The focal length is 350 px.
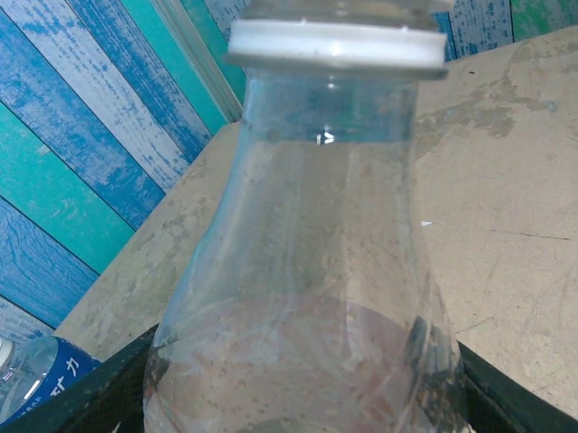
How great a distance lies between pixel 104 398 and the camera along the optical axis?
2.41 inches

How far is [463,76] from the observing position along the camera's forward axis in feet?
1.591

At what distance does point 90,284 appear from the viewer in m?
0.543

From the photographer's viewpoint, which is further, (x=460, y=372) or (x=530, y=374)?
(x=530, y=374)

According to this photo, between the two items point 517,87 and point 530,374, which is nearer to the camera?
point 530,374

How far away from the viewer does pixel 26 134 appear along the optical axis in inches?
19.35

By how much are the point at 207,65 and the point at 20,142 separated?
0.398m

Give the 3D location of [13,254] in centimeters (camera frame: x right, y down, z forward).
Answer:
(-37.1, 5.1, 46.7)

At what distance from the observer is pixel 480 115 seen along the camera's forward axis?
15.93 inches

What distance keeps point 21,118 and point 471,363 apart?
61.2 cm

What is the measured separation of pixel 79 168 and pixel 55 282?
0.177 metres

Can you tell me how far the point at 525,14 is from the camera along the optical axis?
513mm

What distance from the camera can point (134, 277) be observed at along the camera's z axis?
49.0cm

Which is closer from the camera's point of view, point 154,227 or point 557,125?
point 557,125

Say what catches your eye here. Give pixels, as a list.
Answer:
- white cap (336, 41)

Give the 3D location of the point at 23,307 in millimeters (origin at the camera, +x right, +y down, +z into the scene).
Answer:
(-360, 122, 470)

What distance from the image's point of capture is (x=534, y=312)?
0.229m

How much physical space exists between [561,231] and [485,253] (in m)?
0.055
